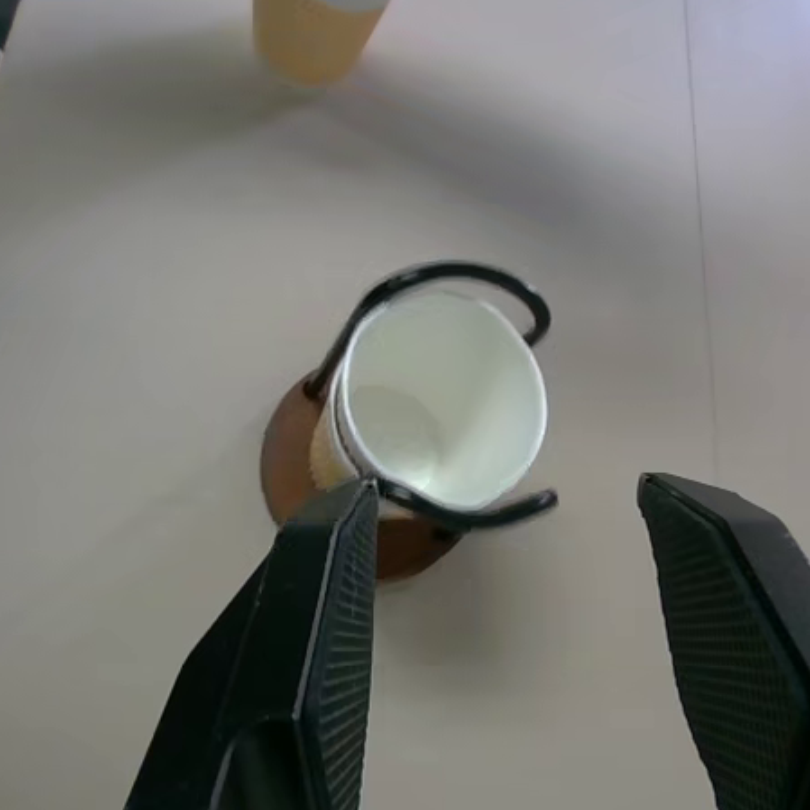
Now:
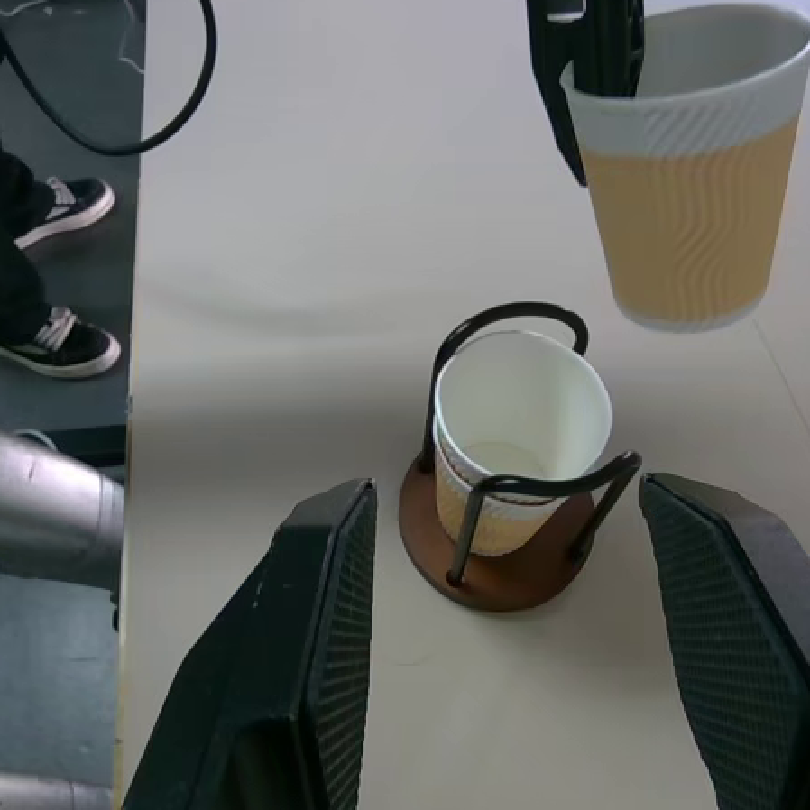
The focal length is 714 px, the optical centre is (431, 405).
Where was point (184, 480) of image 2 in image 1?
[16, 316]
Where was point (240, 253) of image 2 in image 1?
[171, 45]
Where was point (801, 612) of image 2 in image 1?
on the gripper
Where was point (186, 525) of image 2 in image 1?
[3, 374]
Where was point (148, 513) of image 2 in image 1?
out of view
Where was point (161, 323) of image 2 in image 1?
[40, 101]
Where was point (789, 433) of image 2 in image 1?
[691, 469]
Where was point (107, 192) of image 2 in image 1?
out of view
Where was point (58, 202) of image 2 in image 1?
out of view
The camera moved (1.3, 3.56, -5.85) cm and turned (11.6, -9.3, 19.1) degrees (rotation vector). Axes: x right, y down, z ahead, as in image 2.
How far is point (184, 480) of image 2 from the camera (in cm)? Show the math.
Same point in image 1: (16, 316)
Lens distortion: small
With the camera's turn undone = (16, 316) rotated by (-11.6, 9.3, -19.1) degrees = (170, 574)
Shift in y = 574 - 480 = 94 px
Pixels from centre = 574 - 405 = 169 px
Depth = (focal length * move down - pixels from centre * move ahead) / shift = (714 * 3.56 - 169 * (-5.85)) / 94 = (2541.84 - (-988.65)) / 94 = 3530.49 / 94 = 37.6 cm
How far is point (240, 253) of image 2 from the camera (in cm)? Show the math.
Same point in image 1: (171, 45)
Lens distortion: small
With the camera's turn undone = (171, 45) rotated by (-11.6, 9.3, -19.1) degrees = (238, 295)
Shift in y = 295 - 253 = 42 px
Pixels from centre = 295 - 405 = -110 px
Depth = (focal length * move down - pixels from centre * move ahead) / shift = (714 * 3.56 - (-110) * (-5.85)) / 42 = (2541.84 - 643.5) / 42 = 1898.34 / 42 = 45.2 cm
